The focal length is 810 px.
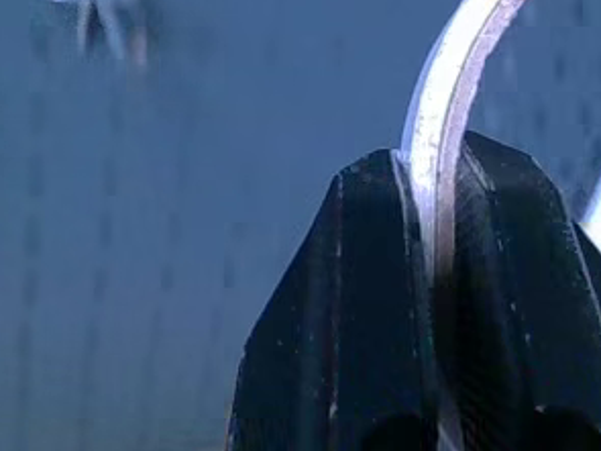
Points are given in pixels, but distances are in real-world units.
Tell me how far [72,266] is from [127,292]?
0.090 ft

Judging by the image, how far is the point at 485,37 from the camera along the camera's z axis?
8.3cm

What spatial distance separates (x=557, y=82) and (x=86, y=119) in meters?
0.202

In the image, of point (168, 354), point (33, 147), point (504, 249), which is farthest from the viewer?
point (168, 354)

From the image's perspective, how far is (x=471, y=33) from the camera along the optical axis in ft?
0.270

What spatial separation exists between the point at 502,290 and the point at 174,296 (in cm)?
28.5

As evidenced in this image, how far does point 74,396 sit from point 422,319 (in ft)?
1.038

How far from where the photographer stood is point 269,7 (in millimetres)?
269

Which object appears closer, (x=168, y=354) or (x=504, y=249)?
(x=504, y=249)

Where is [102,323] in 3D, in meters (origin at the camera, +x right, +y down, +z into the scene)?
(-0.081, 0.039, 0.339)

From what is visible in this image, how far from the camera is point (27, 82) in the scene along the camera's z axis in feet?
0.853

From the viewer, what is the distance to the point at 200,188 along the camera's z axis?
0.310 meters

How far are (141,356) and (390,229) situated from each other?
29.9cm

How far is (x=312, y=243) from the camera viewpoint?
76 mm

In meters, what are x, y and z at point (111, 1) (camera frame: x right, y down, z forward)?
(-0.060, -0.072, 0.250)

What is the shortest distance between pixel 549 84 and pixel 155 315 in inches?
7.79

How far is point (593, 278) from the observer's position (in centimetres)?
7.0

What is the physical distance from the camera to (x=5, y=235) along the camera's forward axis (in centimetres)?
29.7

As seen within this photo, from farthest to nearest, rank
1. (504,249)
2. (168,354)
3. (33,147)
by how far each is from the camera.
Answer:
(168,354)
(33,147)
(504,249)

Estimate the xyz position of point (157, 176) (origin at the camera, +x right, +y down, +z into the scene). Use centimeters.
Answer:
(-5.3, -1.9, 30.0)

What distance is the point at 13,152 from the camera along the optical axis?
0.275 m

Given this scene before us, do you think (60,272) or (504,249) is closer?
(504,249)
